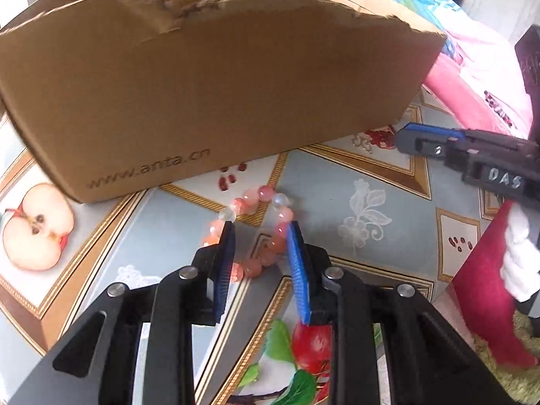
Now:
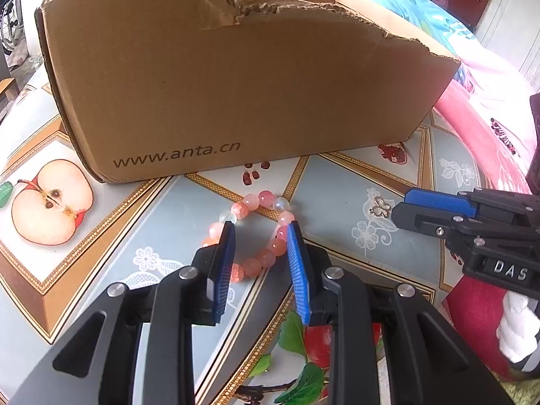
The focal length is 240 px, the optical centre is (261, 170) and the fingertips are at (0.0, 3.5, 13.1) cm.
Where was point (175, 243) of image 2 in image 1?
[154, 258]
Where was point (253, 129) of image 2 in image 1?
[219, 134]
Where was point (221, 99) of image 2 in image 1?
[176, 109]
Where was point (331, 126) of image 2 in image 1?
[308, 119]
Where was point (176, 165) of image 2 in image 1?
[148, 179]
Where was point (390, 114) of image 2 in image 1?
[373, 98]
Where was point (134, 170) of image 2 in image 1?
[108, 189]
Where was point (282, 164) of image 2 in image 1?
[259, 164]
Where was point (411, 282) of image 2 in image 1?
[408, 278]
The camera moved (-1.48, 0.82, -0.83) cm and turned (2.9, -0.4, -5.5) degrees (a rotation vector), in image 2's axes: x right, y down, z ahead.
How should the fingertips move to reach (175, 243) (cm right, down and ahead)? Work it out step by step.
In image 1: (154, 258)
Lens distortion: too large to triangulate
Depth by eye ≈ 12.2 cm
Right of the camera ≈ -4.8 cm
Down from the camera ≈ 4.0 cm
Offset = (right, down, depth) - fingertips = (-4.8, 4.0, 12.2) - (0.0, 3.5, 13.1) = (-4.8, 0.5, -0.9) cm
Between the fingers? maybe
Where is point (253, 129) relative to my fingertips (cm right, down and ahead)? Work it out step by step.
In image 1: (219, 134)
Lens distortion: small
Corrected for the turn = (219, 134) rotated by (-2.9, 0.4, 5.5) degrees = (224, 143)
Shift in x = 224 - 253 = -29 px
Pixels from centre = 224 - 261 = -37 px
Depth = (focal length × move right - pixels from centre × move ahead) / shift = (240 × (-1.48) - (-37) × (-0.83)) / (-29) = (-355.2 - 30.71) / (-29) = -385.91 / (-29) = 13.3 cm
Right of the camera = (x - centre x) × depth / focal length = (253 - 261) × 13.3 / 240 = -0.4 cm
Down from the camera = (y - centre y) × depth / focal length = (129 - 170) × 13.3 / 240 = -2.3 cm
Offset = (right, down, depth) - fingertips = (-0.4, -2.3, 13.3) - (0.0, 3.5, 13.1) = (-0.4, -5.8, 0.2) cm
Between the fingers? no
